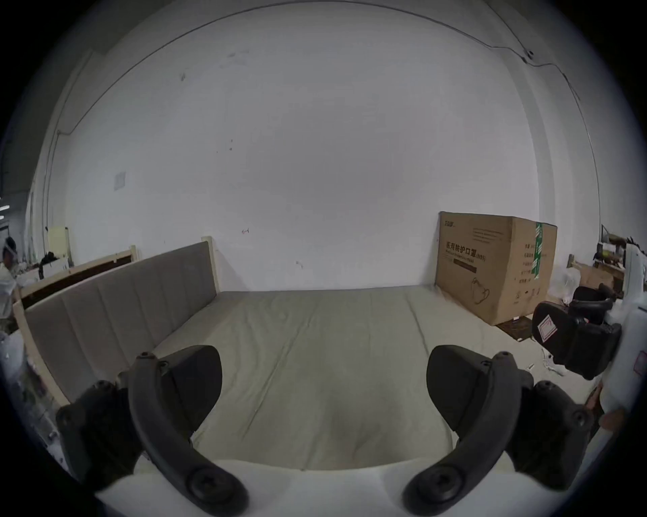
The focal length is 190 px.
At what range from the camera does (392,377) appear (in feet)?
1.579

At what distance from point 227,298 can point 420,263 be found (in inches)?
50.45

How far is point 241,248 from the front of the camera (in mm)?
1163

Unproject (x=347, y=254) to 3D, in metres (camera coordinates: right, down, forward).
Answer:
(0.145, -0.032, 1.176)

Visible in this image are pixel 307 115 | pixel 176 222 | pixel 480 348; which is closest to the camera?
pixel 480 348

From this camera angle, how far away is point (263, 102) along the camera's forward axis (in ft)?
3.075

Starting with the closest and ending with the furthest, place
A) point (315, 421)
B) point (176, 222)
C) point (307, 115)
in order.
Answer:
point (315, 421) < point (307, 115) < point (176, 222)

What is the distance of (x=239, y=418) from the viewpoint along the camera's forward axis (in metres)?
0.340

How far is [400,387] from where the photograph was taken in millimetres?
435

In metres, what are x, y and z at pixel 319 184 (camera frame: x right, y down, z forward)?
(-0.022, -0.446, 1.078)

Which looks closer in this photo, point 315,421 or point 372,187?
point 315,421

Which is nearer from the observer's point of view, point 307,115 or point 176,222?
point 307,115

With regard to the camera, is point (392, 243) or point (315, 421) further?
point (392, 243)

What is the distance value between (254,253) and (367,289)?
75.1 cm

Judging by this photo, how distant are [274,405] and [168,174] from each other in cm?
157.4

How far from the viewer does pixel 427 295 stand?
102.6 centimetres

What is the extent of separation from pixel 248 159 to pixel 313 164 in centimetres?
40.9

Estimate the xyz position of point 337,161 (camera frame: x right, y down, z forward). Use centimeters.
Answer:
(8.2, -58.8, 104.5)

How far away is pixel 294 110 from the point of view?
0.958m

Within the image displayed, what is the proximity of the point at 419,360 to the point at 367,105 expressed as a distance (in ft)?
4.544

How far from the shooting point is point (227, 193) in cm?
108.1

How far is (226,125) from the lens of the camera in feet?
3.180

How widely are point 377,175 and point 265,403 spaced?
3.983ft
